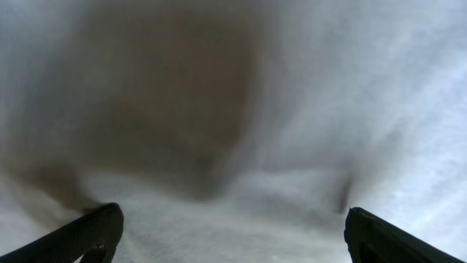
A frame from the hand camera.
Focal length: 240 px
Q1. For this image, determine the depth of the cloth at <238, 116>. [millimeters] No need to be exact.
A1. Maybe 80 mm.

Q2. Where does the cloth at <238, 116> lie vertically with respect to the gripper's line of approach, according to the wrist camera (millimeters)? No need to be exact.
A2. The cloth at <238, 116> is 42 mm up.

